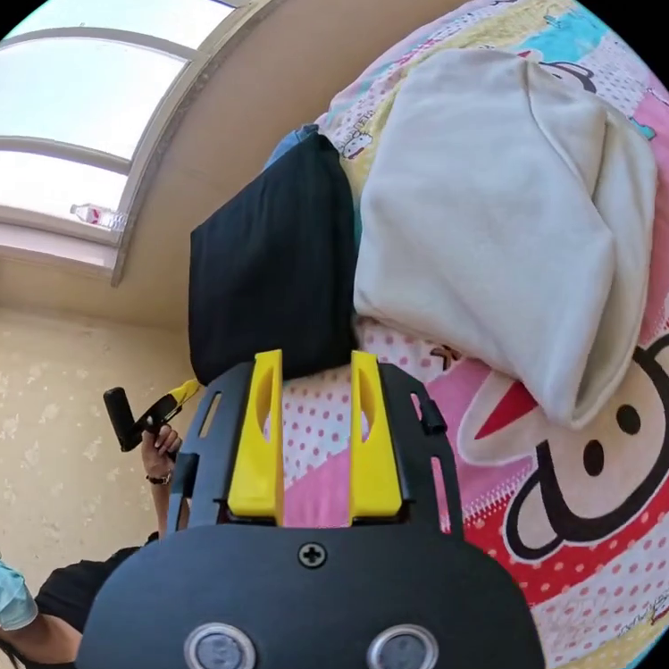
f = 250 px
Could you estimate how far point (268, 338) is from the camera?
about 27.8 cm
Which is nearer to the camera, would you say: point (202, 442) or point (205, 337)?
point (202, 442)
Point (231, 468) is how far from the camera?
about 6.2 cm
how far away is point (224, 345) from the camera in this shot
about 33.0 cm
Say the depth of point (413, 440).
about 7.4 cm
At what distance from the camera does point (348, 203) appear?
about 26.9 cm
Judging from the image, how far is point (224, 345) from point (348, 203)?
about 24.5 cm
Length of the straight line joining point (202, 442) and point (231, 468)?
about 1.5 cm
